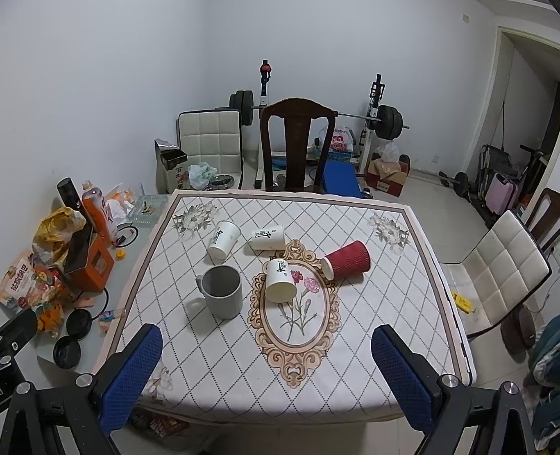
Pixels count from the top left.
the surface at (x=167, y=115) z-depth: 51.3 inches.
the surface at (x=405, y=369) observed depth: 3.1 inches.
farthest of the surface at (x=173, y=210) and the surface at (x=94, y=409): The surface at (x=173, y=210).
the surface at (x=70, y=329) camera depth: 17.6 inches.
how much farther the surface at (x=199, y=85) is than the surface at (x=429, y=330): 48.4 inches.
Euclidean distance the surface at (x=94, y=409) to the surface at (x=167, y=115): 62.0 inches.
measured distance the surface at (x=429, y=330) to the surface at (x=70, y=329): 37.1 inches.
